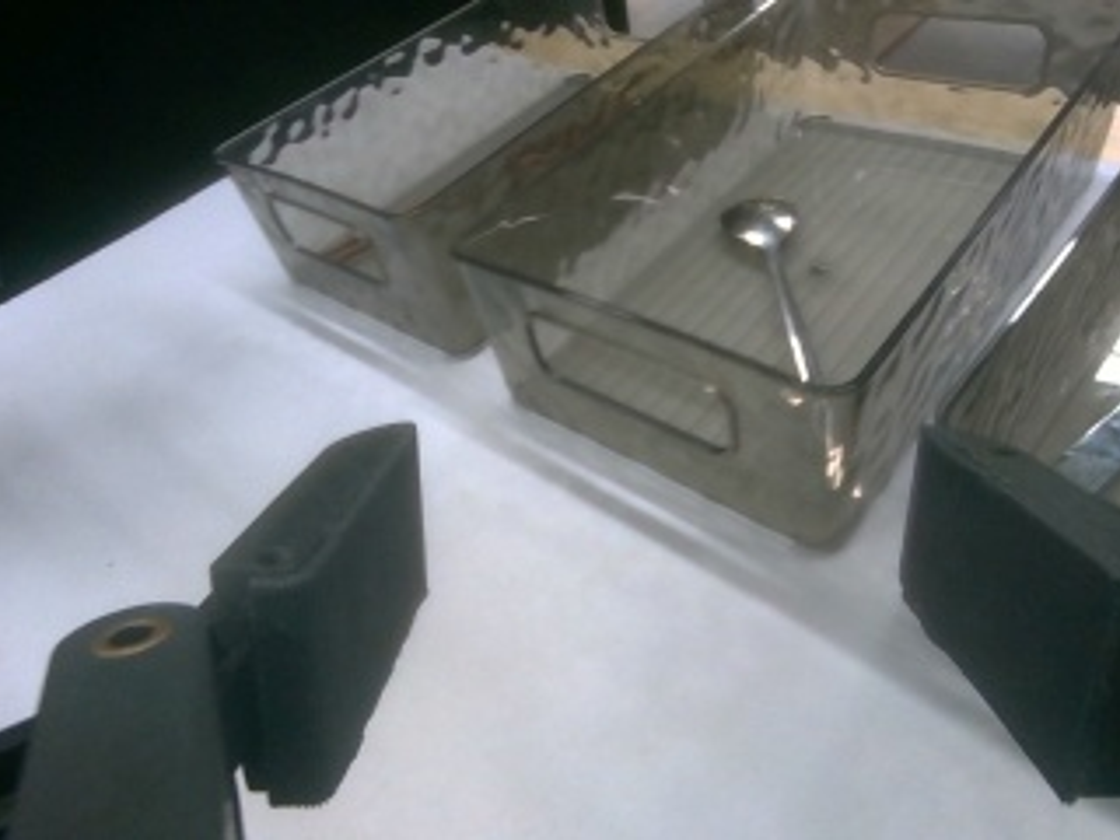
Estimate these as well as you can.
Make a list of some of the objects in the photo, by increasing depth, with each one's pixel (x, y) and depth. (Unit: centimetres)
1. metal spoon: [761, 225]; 36.7 cm
2. clear gray plastic bin: [362, 187]; 44.0 cm

